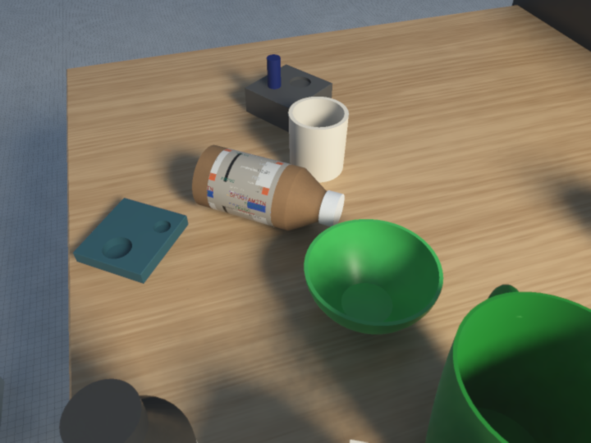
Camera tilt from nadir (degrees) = 45
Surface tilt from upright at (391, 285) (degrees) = 46
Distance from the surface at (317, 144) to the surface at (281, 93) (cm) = 12
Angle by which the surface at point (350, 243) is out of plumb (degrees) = 28
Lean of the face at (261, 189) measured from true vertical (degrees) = 45
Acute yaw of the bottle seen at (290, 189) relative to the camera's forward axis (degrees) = 68
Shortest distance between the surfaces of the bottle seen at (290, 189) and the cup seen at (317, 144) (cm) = 3
